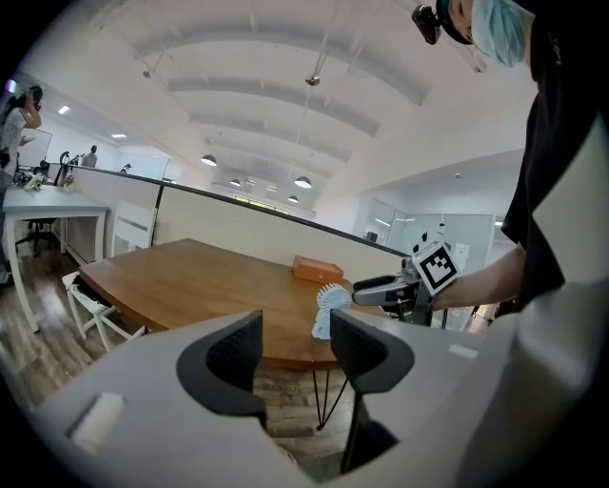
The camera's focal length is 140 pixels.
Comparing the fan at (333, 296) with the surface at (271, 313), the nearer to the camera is the fan at (333, 296).
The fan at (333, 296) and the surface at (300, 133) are 459 centimeters apart.
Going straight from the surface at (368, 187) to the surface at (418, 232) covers 217 centimeters.
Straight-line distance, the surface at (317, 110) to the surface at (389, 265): 373 centimeters.
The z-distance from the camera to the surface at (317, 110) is 267 centimeters.
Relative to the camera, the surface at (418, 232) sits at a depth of 348 centimeters.
